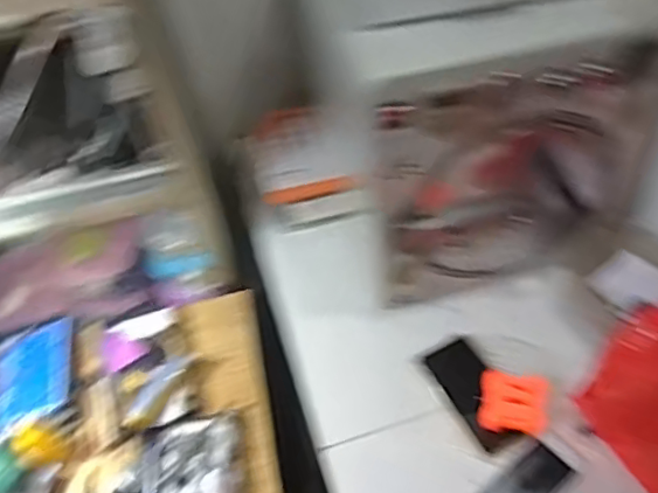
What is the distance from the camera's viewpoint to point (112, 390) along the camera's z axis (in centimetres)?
95.0

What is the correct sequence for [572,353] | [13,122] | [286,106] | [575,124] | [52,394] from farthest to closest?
[286,106] > [52,394] > [572,353] > [575,124] > [13,122]

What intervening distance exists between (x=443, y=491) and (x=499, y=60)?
46.2 centimetres

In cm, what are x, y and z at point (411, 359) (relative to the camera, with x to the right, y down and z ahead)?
(10.4, 14.1, 83.7)

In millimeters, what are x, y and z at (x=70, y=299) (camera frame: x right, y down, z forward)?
(-392, 82, 1094)

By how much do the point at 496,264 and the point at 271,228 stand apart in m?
0.34

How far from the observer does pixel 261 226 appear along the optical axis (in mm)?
1017

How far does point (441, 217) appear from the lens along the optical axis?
0.77m

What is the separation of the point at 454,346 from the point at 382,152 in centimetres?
28.6

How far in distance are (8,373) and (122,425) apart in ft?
0.65

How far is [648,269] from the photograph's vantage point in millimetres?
825

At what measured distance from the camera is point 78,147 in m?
0.89

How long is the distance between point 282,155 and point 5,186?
349 millimetres

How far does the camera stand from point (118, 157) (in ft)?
3.00

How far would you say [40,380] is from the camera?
95.8cm

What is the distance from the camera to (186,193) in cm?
92.9

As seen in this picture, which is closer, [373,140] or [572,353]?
[373,140]

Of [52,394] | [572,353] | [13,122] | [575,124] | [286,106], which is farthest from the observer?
[286,106]

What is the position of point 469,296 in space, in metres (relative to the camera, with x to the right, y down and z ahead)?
(0.187, 0.066, 0.885)

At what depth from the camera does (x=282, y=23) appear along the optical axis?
0.96 meters

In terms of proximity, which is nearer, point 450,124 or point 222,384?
point 450,124

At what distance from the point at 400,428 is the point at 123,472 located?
35.5 cm

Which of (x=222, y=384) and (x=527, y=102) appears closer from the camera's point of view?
(x=527, y=102)
